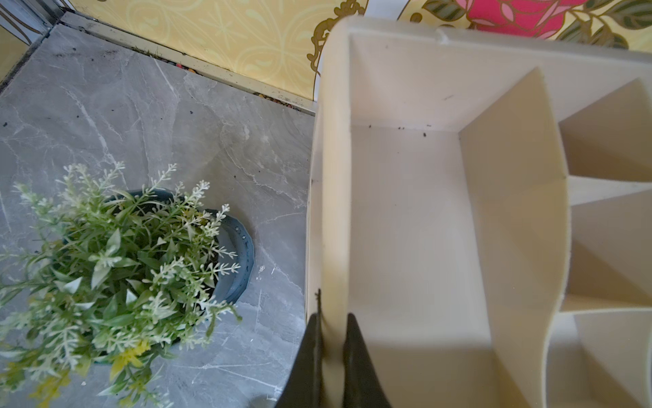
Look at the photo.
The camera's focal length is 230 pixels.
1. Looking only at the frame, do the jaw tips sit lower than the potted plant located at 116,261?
yes
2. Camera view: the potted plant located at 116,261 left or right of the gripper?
left
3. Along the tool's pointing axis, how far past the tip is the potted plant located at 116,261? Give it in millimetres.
42
